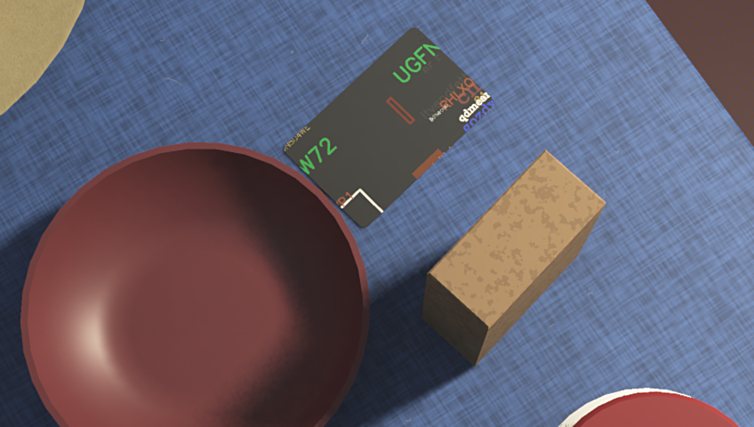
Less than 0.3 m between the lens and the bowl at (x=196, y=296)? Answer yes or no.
No
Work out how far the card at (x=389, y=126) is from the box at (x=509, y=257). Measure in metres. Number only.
0.134
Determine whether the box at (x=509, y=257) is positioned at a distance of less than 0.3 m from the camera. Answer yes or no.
No
